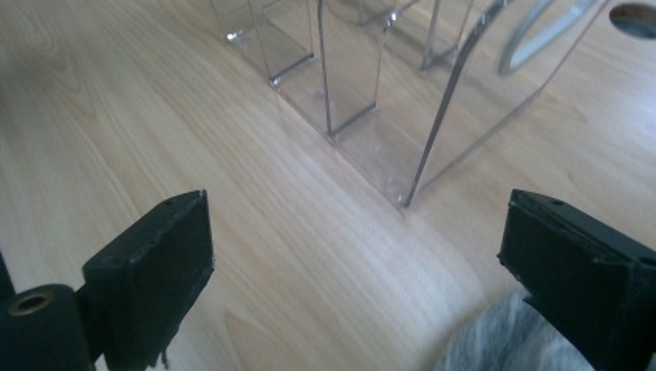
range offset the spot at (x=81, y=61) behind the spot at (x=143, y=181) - 0.069 metres
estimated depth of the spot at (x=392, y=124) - 0.262 metres
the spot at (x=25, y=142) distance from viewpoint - 0.280 metres
